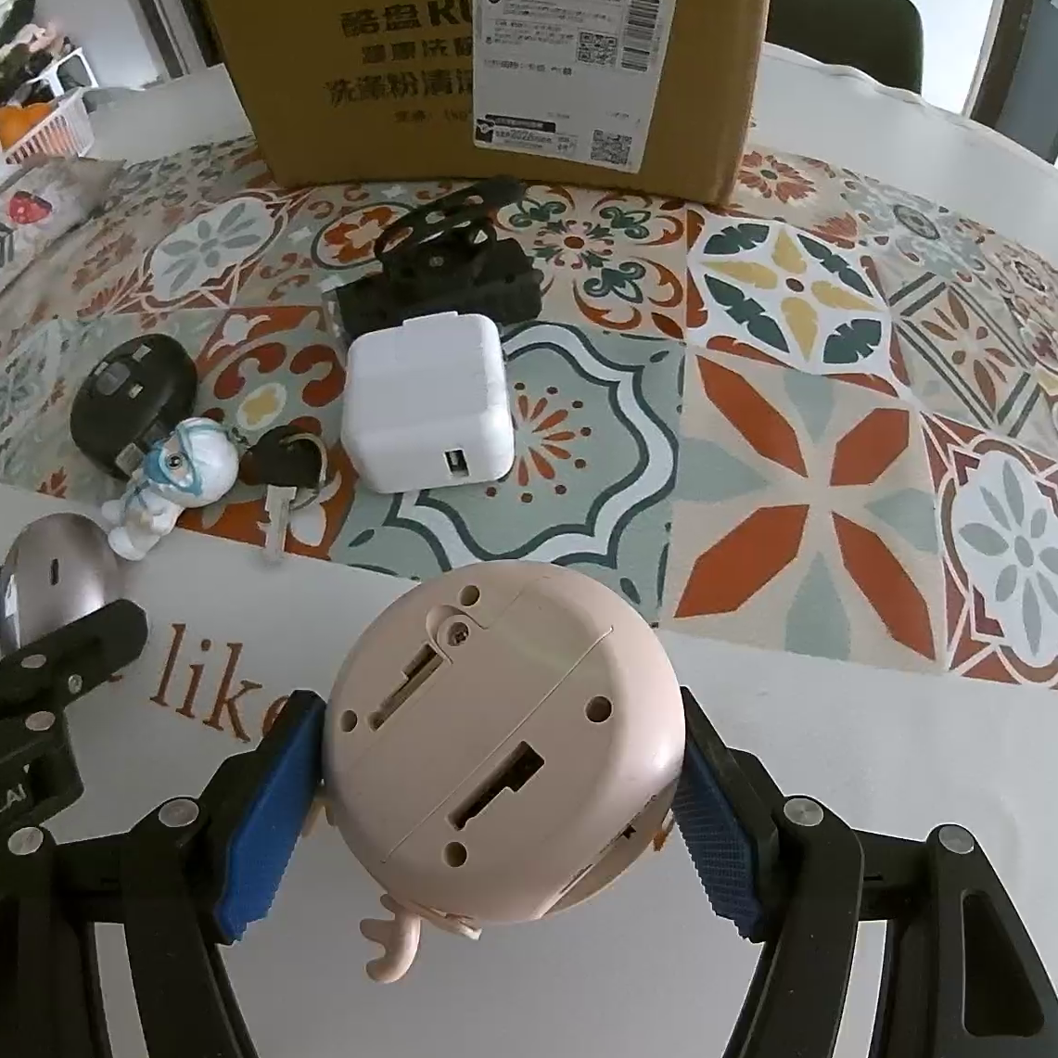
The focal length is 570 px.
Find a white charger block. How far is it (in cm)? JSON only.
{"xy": [426, 411], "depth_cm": 14.1}
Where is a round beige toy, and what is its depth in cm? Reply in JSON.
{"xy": [508, 724], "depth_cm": 9.1}
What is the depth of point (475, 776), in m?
0.088
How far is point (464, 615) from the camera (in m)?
0.104
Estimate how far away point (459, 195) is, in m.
0.148
